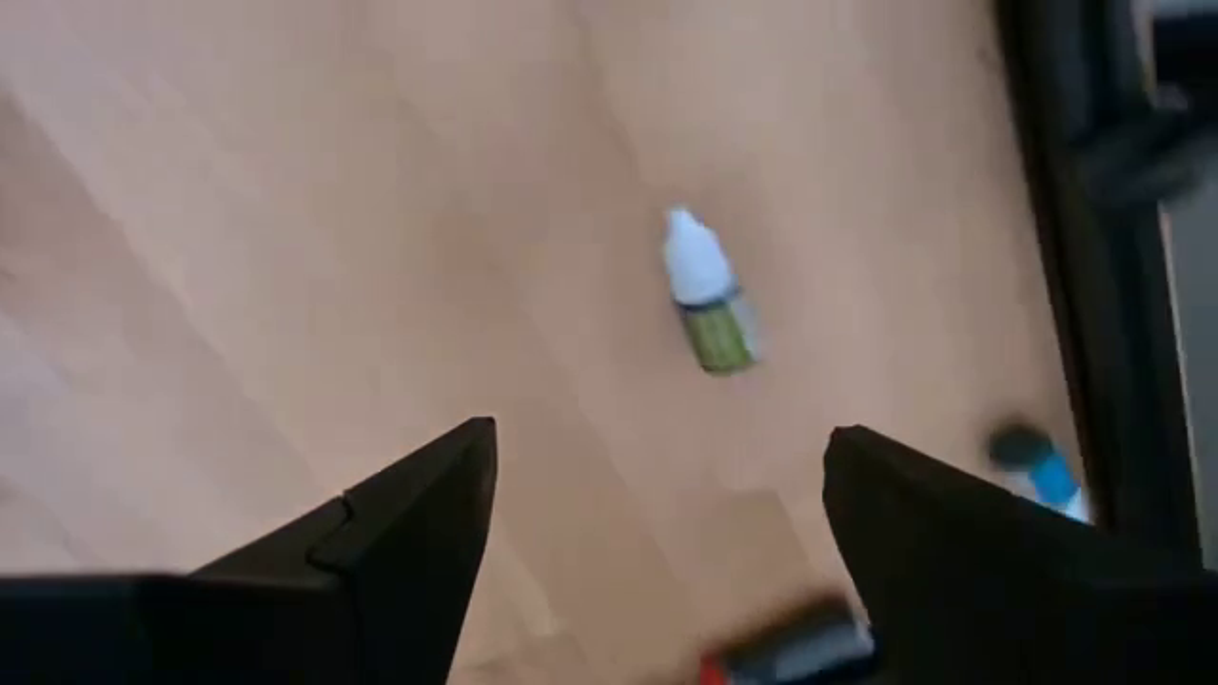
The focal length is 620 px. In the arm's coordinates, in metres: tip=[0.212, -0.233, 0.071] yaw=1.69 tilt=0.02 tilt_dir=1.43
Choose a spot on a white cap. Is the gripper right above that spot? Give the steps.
White cap: pixel (699, 276)
Spot straight below the gripper: (635, 300)
Error right in the picture ≈ 0.016 m
Error up in the picture ≈ 0.011 m
Picture right, in the arm's axes = (cos(yaw), sin(yaw)) = (cos(1.69), sin(1.69)) = (-0.119, 0.993)
Picture up, in the arm's axes = (-sin(yaw), cos(yaw)) = (-0.993, -0.119)
Move = error right × picture right + error up × picture up = 0.016 × (-0.119, 0.993) + 0.011 × (-0.993, -0.119) = (-0.013, 0.015) m
New position = tip + move = (0.212, -0.233) + (-0.013, 0.015) = (0.199, -0.218) m
Distance to move = √((-0.013)² + 0.015²) = 0.01985 m
Lined up (within 0.02 m)? 0.01985 < 0.02, so yes
